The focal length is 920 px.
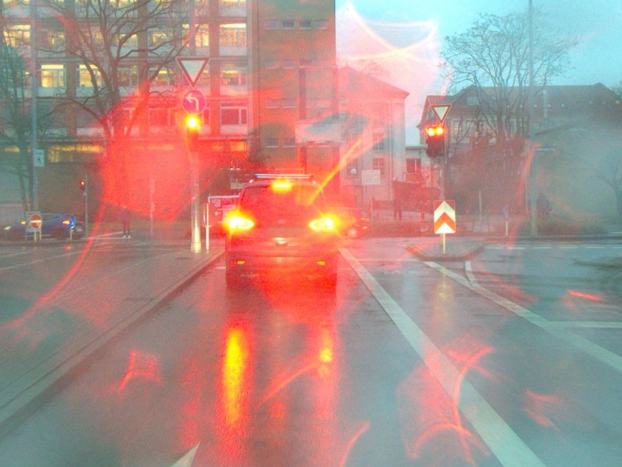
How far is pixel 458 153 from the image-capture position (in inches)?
869

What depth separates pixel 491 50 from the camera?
21.6m

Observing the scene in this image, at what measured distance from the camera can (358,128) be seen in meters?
22.3

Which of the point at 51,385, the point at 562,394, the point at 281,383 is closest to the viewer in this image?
the point at 51,385

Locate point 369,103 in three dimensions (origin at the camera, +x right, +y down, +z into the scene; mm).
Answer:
(1444, -3020, 22235)

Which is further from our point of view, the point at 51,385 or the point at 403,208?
the point at 403,208

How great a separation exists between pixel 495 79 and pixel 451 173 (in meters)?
2.70

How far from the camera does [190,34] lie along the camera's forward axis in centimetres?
2202

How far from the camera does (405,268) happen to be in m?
22.2

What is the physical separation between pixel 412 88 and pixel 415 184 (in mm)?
2215

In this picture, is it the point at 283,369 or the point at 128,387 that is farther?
the point at 283,369

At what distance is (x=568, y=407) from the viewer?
69.8ft

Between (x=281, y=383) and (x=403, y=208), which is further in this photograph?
(x=403, y=208)

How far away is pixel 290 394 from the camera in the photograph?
14.4 m

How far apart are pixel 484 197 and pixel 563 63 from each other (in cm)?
354

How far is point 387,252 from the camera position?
22309 mm

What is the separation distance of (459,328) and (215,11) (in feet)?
30.7

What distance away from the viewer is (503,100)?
2177cm

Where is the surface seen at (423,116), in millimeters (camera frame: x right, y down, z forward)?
(2738, -2710, 22121)

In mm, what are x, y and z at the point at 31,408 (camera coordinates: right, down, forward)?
(-1928, 1148, 6391)

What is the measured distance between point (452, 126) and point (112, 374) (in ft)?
61.2

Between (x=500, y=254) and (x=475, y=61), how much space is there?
18.8 feet

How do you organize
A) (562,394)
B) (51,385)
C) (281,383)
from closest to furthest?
(51,385)
(281,383)
(562,394)
